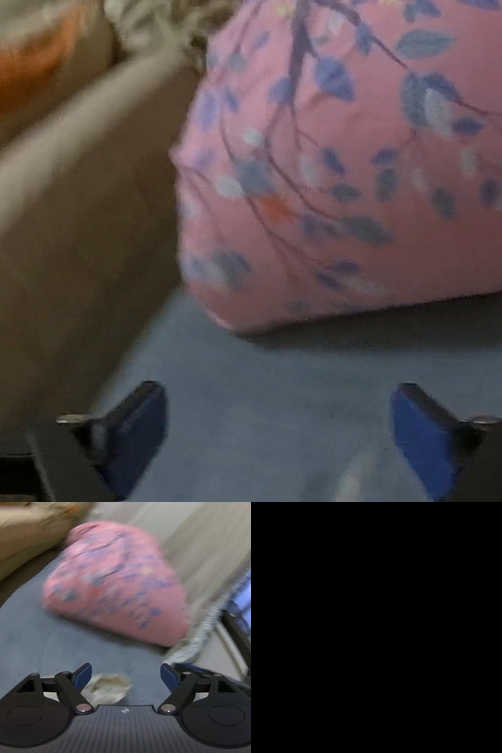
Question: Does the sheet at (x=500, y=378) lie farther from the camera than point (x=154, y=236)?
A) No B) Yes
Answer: A

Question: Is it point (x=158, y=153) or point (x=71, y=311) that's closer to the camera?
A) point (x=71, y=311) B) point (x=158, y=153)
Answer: A

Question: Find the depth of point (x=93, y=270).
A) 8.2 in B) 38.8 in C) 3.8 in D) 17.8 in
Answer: B

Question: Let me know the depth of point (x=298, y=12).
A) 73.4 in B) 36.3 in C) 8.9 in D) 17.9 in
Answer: D

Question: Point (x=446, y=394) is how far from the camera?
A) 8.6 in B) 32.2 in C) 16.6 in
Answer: C

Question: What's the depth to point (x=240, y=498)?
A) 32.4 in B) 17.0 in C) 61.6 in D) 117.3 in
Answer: B

